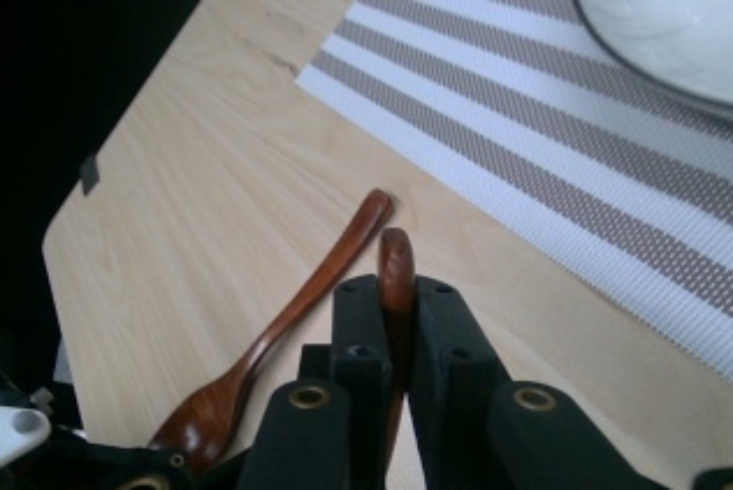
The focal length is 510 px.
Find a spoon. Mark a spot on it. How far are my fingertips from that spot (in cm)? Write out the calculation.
Where the fingertips would meet: pixel (379, 317), depth ~ 11.2 cm
Spoon: pixel (196, 433), depth ~ 24.3 cm
Forward = object depth - fingertip depth = 24.3 - 11.2 = 13.1 cm
Right of the fingertips ~ -7.8 cm
Down from the fingertips ~ 6.6 cm
Distance = sqrt(forward**2 + right**2 + down**2) = sqrt(13.1**2 + (-7.8)**2 + 6.6**2) = 16.6 cm
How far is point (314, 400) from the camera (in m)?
0.07
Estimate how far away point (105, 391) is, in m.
0.33
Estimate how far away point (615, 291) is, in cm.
16.1
